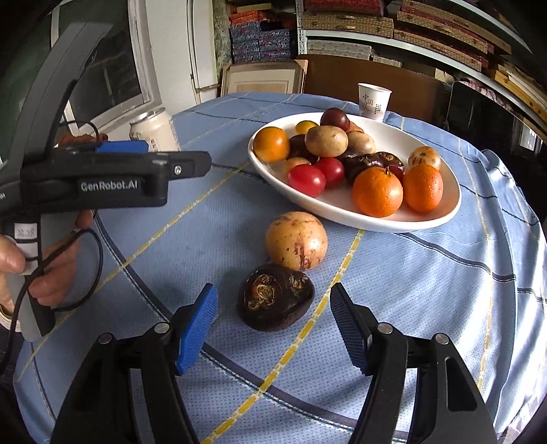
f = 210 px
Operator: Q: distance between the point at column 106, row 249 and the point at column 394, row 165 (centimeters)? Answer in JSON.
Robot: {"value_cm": 32.6}
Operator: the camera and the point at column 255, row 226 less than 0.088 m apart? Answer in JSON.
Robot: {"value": false}
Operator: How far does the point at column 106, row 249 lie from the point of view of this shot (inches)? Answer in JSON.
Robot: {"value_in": 6.8}
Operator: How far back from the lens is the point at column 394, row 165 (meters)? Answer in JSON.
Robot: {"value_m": 0.195}
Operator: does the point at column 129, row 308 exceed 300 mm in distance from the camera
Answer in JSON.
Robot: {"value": false}
